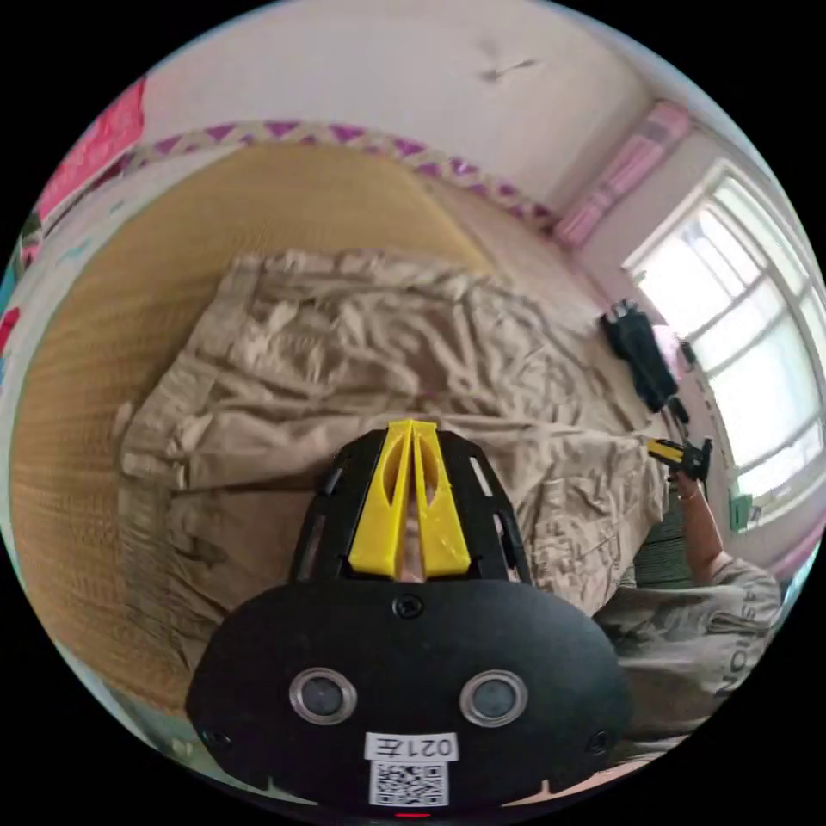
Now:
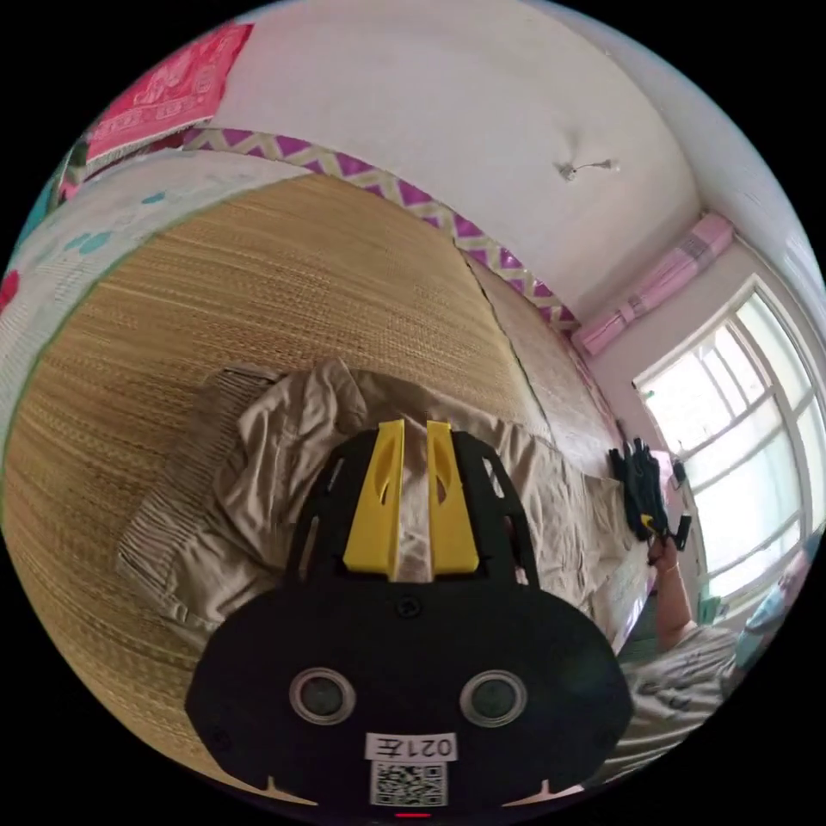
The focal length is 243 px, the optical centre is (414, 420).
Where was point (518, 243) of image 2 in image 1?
[467, 150]
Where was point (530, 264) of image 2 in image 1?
[485, 166]
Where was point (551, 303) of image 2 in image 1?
[521, 201]
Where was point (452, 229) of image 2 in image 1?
[395, 152]
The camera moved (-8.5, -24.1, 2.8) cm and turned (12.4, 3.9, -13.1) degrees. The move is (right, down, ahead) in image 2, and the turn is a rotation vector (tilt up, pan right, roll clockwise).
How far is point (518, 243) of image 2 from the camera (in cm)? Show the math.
Match in image 1: (467, 150)
Lens distortion: too large to triangulate
Depth by eye ≈ 155.1 cm
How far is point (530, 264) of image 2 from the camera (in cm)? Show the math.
Match in image 1: (485, 166)
Lens distortion: too large to triangulate
Depth by eye ≈ 170.2 cm
